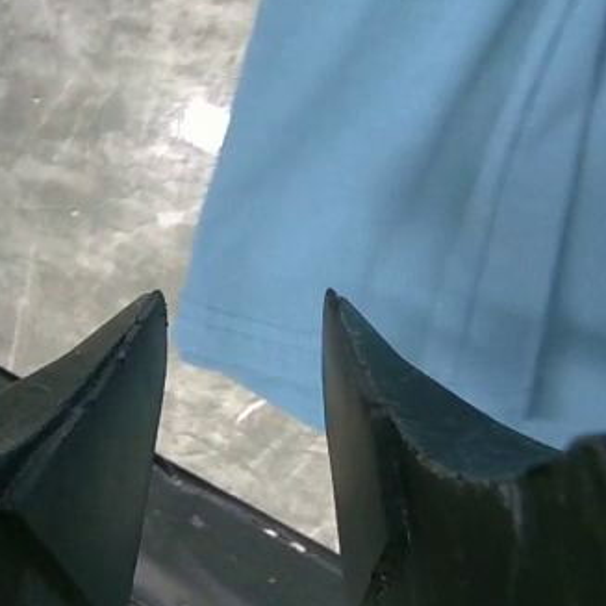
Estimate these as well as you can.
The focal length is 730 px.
> Locate the black base rail with one point.
(x=215, y=599)
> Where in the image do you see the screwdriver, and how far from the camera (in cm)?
I can't tell, because I don't see any screwdriver.
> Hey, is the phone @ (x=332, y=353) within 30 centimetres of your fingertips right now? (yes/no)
I can't see the phone here.
